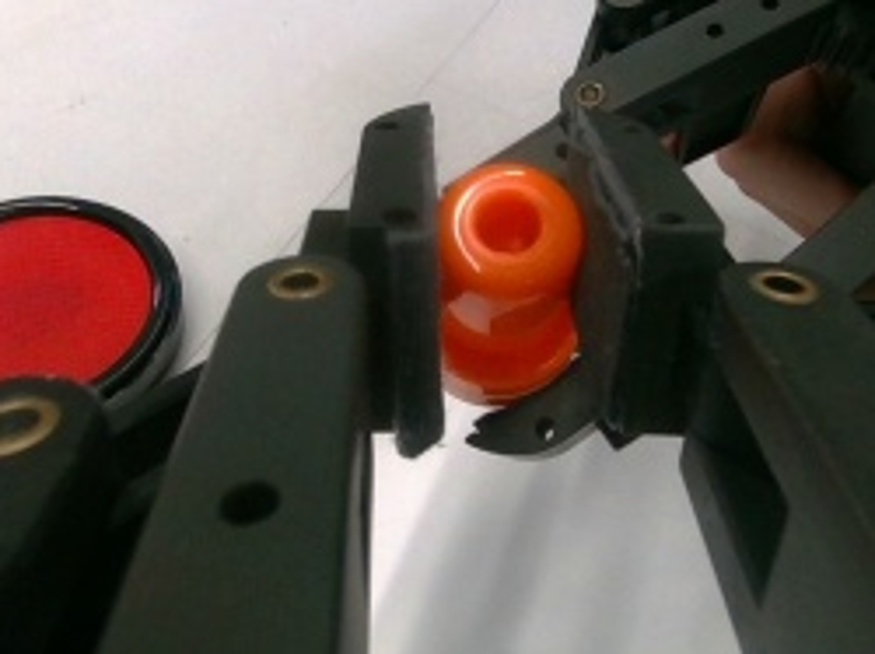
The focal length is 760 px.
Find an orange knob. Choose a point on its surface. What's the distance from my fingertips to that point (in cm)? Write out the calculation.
Where the fingertips would meet: pixel (481, 212), depth: about 10.8 cm
Orange knob: pixel (505, 211), depth: about 10.6 cm
Forward = object depth - fingertip depth = 10.6 - 10.8 = -0.2 cm
Right of the fingertips: about 0.3 cm
Down from the fingertips: about 0.0 cm
Total distance = sqrt(forward^2 + right^2 + down^2) = sqrt((-0.2)^2 + 0.3^2 + 0.0^2) = 0.4 cm
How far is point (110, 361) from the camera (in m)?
0.175
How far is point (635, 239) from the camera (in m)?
0.083
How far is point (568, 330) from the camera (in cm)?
10.6
